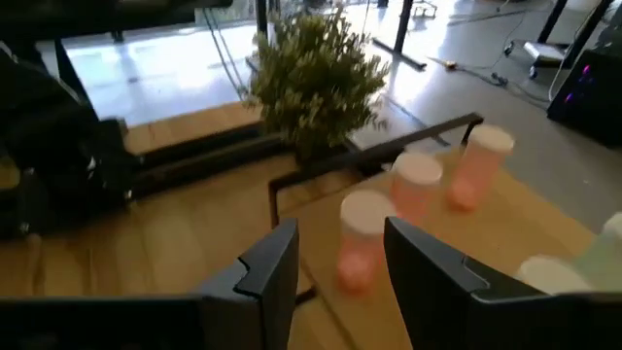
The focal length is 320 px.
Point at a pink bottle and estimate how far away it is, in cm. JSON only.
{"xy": [491, 141], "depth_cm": 19.9}
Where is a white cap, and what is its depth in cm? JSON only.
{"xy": [367, 207], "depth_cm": 15.3}
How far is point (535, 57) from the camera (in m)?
2.715
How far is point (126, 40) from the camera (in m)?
2.954
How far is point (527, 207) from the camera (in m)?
0.241
